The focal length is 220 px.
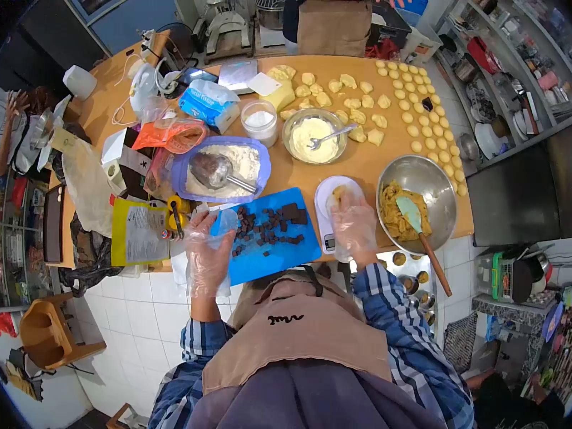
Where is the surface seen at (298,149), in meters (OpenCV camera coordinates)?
(0.032, -0.177, 0.584)

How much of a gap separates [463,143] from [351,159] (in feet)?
4.769

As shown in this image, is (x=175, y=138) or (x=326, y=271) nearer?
(x=175, y=138)

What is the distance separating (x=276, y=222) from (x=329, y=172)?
20.3 centimetres

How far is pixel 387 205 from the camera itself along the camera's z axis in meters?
0.571

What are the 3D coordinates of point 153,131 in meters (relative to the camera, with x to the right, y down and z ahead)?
(-0.307, -0.190, 0.411)

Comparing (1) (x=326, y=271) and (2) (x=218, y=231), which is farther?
(1) (x=326, y=271)

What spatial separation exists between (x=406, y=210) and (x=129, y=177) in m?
0.723

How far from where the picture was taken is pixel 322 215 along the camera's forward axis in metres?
0.562

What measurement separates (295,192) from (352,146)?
222mm

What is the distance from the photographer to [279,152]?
0.620m

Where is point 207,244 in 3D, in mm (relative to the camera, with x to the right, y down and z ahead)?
(-129, 49, 341)

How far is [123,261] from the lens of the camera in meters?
0.392

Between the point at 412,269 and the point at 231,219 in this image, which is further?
the point at 412,269

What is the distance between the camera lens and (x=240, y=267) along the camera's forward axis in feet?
1.799

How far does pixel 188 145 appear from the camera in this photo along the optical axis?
18.66 inches

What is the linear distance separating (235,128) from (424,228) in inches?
24.87

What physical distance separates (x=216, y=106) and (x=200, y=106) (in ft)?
0.189

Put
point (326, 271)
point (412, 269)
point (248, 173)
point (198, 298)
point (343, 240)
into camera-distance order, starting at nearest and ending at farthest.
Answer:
point (198, 298) < point (343, 240) < point (248, 173) < point (412, 269) < point (326, 271)

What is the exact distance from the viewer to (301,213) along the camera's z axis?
579 mm

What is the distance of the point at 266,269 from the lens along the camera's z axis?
55.6cm

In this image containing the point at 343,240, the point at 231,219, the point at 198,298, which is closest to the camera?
the point at 198,298

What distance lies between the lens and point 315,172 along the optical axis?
60.1cm
